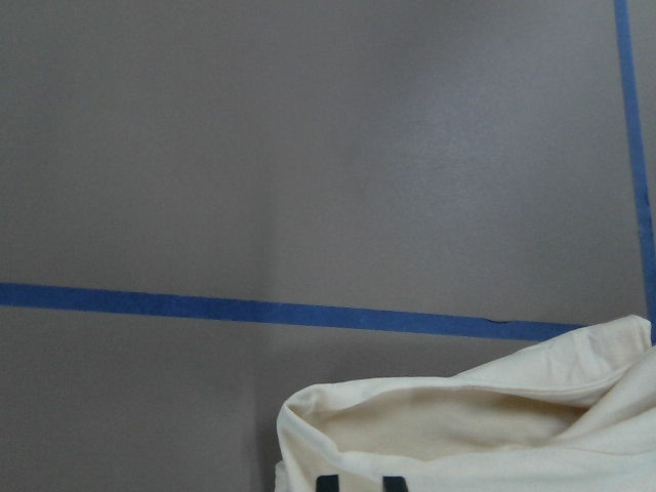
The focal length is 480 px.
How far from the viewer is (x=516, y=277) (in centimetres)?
25.7

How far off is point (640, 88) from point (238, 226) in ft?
0.881

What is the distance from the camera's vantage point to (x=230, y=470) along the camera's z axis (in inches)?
8.23

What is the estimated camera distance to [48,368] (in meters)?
0.205

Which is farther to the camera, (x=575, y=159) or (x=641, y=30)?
(x=641, y=30)

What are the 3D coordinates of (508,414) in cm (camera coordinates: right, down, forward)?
(8.6, 7.9, 22.7)

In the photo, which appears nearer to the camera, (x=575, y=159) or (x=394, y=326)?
(x=394, y=326)

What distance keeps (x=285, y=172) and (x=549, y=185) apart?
0.153 metres

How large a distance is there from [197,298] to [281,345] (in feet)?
0.148

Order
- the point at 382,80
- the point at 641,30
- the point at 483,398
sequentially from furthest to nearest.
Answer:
the point at 641,30 > the point at 382,80 > the point at 483,398

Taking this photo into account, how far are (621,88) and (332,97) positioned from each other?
0.187 metres

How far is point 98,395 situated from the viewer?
20.6 cm

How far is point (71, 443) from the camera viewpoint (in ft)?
0.656

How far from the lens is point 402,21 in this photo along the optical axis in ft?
0.928

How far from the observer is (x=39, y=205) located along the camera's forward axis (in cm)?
22.2

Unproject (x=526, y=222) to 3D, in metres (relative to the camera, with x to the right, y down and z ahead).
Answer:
(0.110, -0.014, 0.266)

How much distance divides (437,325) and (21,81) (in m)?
0.240

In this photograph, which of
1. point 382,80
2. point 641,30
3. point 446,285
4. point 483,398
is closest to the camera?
point 483,398

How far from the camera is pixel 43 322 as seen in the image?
8.22 inches

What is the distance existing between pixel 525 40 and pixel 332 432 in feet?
0.841

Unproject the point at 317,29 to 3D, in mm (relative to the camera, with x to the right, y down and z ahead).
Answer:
(-6, -125, 271)

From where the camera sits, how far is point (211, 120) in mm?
247

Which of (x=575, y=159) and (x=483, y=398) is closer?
(x=483, y=398)
